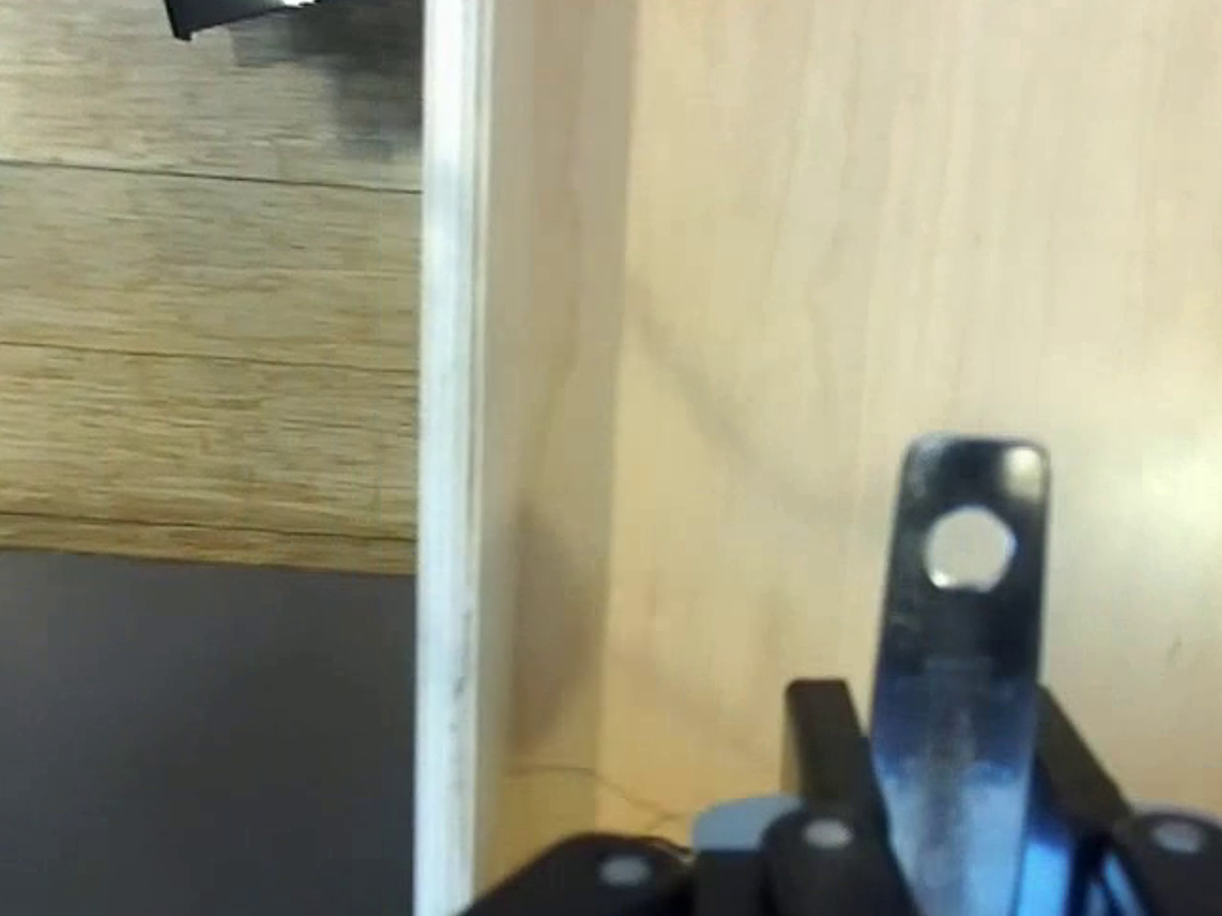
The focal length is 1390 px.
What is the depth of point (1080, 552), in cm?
37.4
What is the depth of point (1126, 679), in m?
0.383
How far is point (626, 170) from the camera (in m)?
0.347
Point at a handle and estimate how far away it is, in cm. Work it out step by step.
Position in the image: (962, 641)
Endpoints: (873, 720), (1039, 729)
Apparent size = √((1039 − 873)² + (729 − 720)²) = 166 px
Actual size ≈ 1.8 cm
Distance = focal length × actual size ÷ apparent size = 1390 × 1.8 ÷ 166 = 15.1 cm
